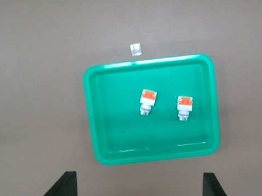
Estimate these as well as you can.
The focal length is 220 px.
To be in line with the small pale scrap located at <136, 49>, the fingertips should slide 37 mm to the left.
Relative to where the jaws point in the wrist view, the small pale scrap located at <136, 49> is 149 mm up.
The fingertips would draw level with the small pale scrap located at <136, 49> after a forward move of 422 mm.
